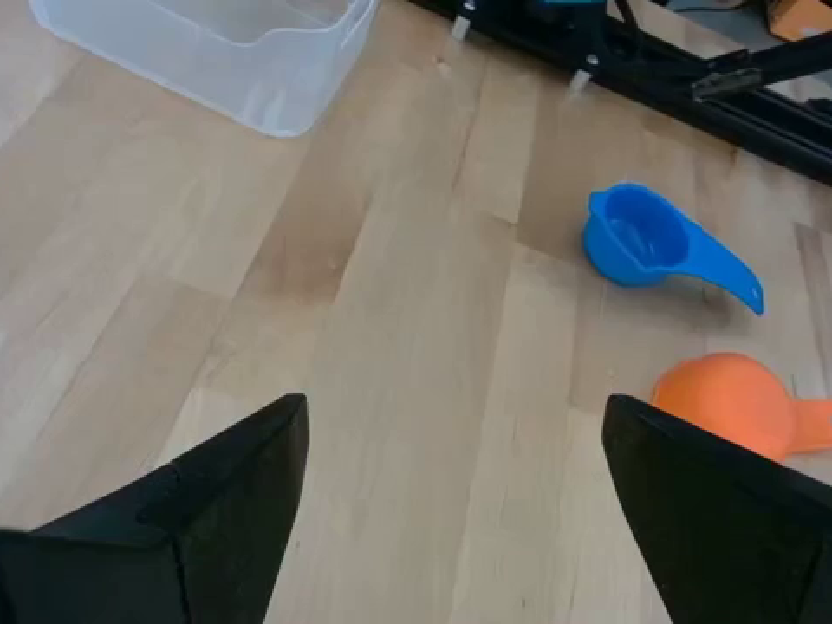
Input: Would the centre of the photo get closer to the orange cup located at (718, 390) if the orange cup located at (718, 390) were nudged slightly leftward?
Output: Yes.
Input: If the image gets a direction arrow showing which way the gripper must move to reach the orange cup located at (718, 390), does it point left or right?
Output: Right.
